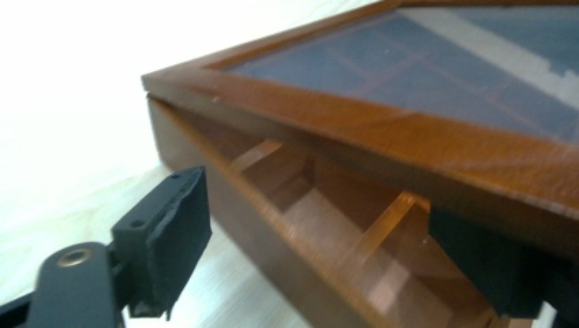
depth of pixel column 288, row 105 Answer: 9.2 cm
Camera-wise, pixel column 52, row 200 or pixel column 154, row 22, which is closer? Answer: Pixel column 52, row 200
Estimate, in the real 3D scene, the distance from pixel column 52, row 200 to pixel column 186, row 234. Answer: 13.5 cm
